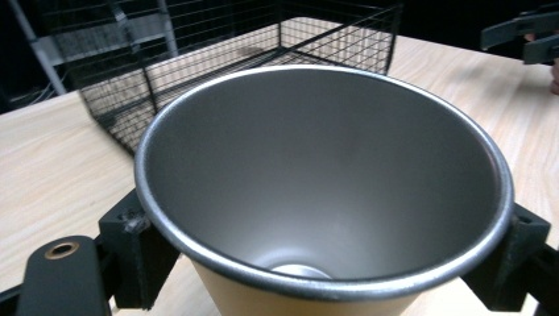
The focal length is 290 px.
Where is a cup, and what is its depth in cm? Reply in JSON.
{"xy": [315, 163], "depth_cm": 11.0}
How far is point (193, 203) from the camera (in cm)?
8.6
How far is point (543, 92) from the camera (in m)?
0.374
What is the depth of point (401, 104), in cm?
8.3
